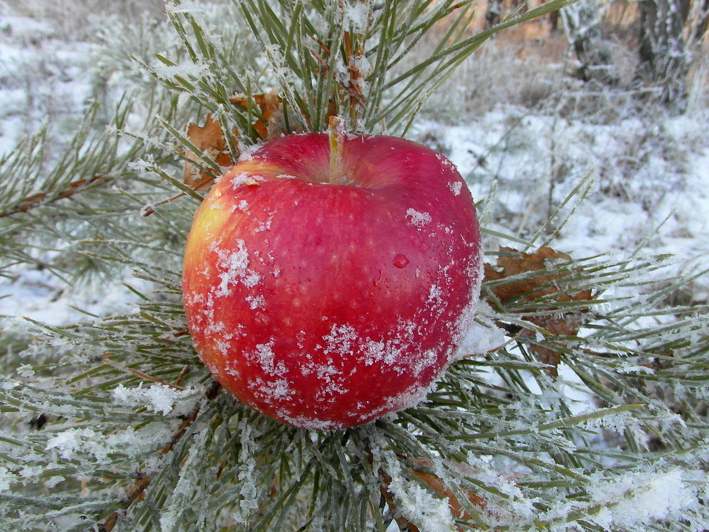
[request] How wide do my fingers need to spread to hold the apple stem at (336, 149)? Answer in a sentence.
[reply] The breadth of the apple stem at (336, 149) is about 3 mm.
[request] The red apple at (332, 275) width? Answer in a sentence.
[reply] The width across the red apple at (332, 275) works out to 78 mm.
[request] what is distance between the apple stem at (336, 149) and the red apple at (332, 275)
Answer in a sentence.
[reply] Measured point to point, the apple stem at (336, 149) and the red apple at (332, 275) are 37 mm apart.
